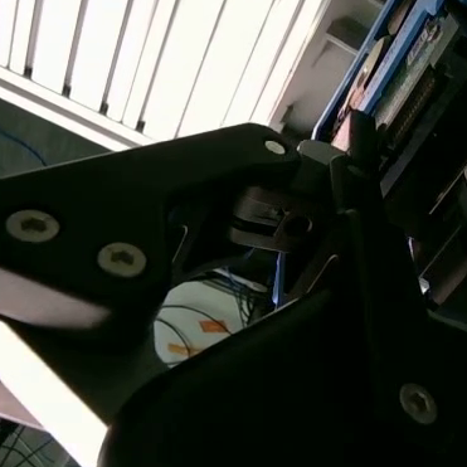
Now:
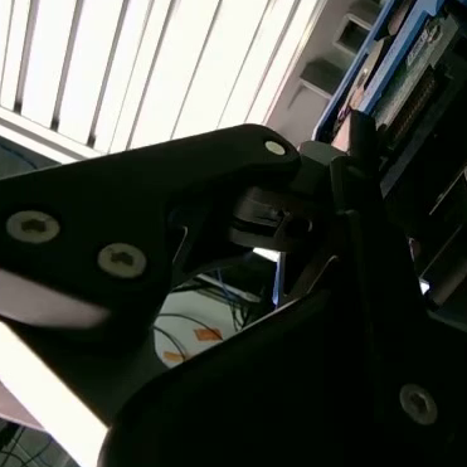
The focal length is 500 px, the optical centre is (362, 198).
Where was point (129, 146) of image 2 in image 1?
[142, 116]
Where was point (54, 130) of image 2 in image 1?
[66, 96]
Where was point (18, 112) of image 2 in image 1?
[28, 77]
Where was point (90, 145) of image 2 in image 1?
[102, 112]
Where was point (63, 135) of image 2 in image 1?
[75, 101]
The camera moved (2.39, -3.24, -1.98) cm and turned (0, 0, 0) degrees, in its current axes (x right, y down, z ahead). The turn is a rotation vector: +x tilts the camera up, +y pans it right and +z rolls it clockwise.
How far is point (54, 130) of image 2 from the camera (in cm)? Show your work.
Match in image 1: (66, 96)
Lens distortion: small
Corrected for the turn = (66, 96) rotated by (0, 0, 0) degrees = (66, 96)
Shift in y = 96 - 130 = -34 px
Pixels from centre = 96 - 198 = -102 px
Depth = (focal length * move down - pixels from centre * move ahead) / shift = (500 * (-3.24) - (-102) * (-1.98)) / (-34) = (-1620 - 201.96) / (-34) = -1821.96 / (-34) = 53.6 cm
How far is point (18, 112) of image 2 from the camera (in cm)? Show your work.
Match in image 1: (28, 77)
Lens distortion: too large to triangulate
Estimated depth ≈ 52.4 cm
